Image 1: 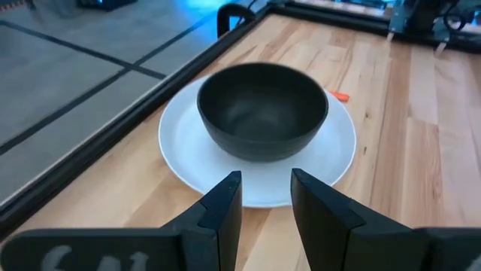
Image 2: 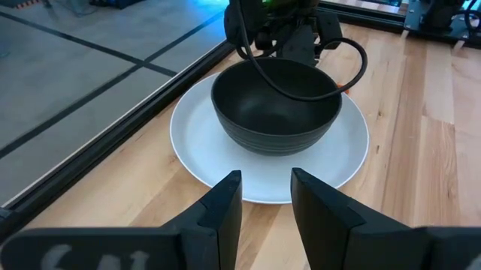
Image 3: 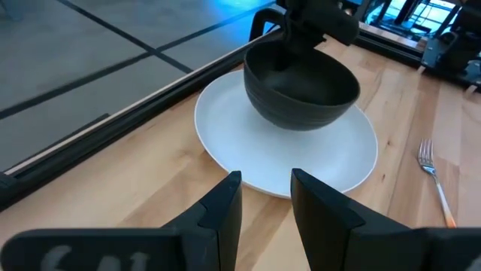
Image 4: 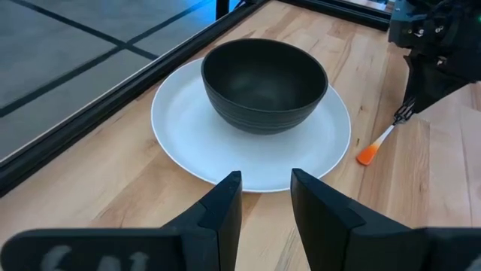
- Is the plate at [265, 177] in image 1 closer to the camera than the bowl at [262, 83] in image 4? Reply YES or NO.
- YES
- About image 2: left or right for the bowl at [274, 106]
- right
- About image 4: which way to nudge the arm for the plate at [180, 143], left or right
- left
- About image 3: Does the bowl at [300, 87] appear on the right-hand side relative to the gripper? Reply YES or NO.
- YES
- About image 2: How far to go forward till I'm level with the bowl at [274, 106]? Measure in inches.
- 9.5 inches
